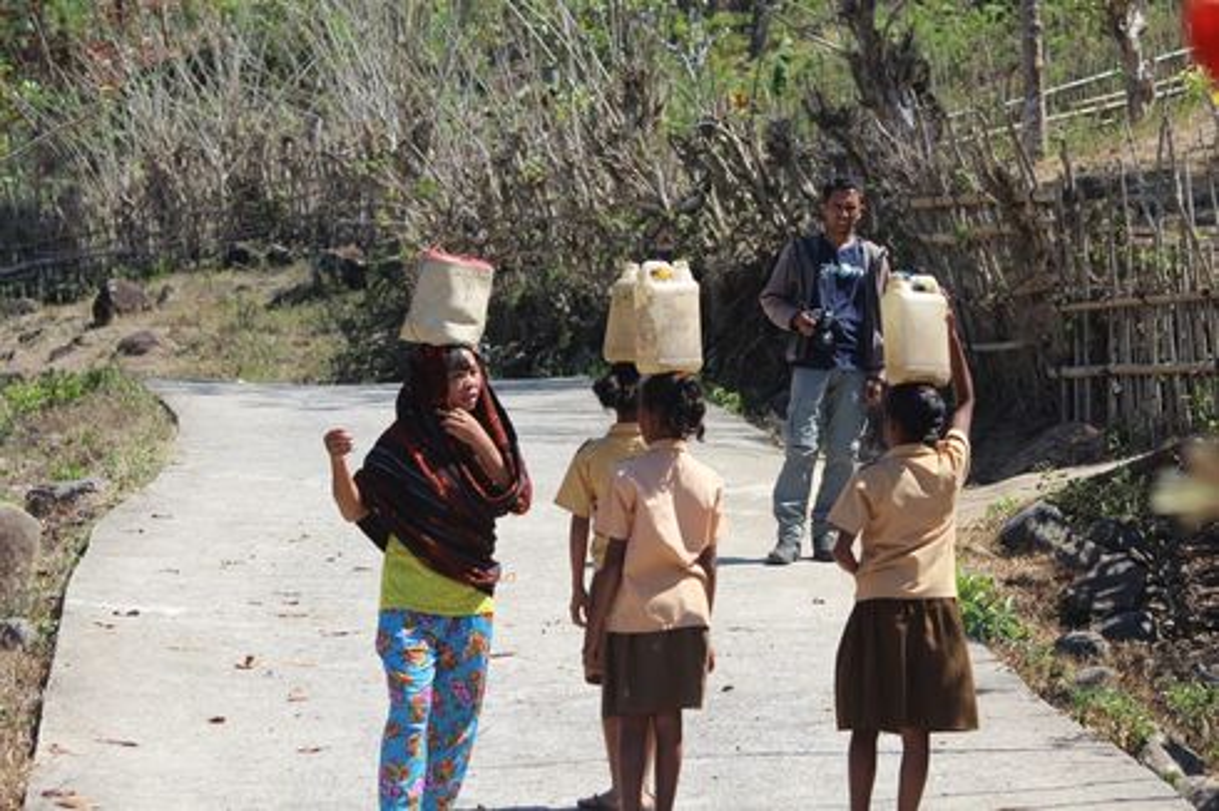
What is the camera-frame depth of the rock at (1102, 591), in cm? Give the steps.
Opposite edges: (1059, 604), (1145, 577)
Actual size parallel to the image plane ~ 35.2 cm
Size in pixels = sqrt((1145 - 1059)**2 + (604 - 577)**2) = 90 px
Focal length ~ 3650 px
Distance from the camera = focal length * actual size / size in pixels = 3650 * 35.2 / 90 = 1427.6 cm
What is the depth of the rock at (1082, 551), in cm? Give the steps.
Opposite edges: (1057, 553), (1102, 553)
Actual size parallel to the image plane ~ 18.8 cm
Size in pixels = 1102 - 1057 = 45 px
Distance from the camera = focal length * actual size / size in pixels = 3650 * 18.8 / 45 = 1524.9 cm
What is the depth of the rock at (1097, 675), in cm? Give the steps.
Opposite edges: (1072, 680), (1116, 672)
Actual size parallel to the image plane ~ 15.0 cm
Size in pixels = sqrt((1116 - 1072)**2 + (680 - 672)**2) = 45 px
Distance from the camera = focal length * actual size / size in pixels = 3650 * 15.0 / 45 = 1216.7 cm
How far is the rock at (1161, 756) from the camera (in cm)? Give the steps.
Opposite edges: (1149, 736), (1174, 785)
Actual size parallel to the image plane ~ 16.3 cm
Size in pixels = sqrt((1174 - 1149)**2 + (785 - 736)**2) = 55 px
Distance from the camera = focal length * actual size / size in pixels = 3650 * 16.3 / 55 = 1081.7 cm
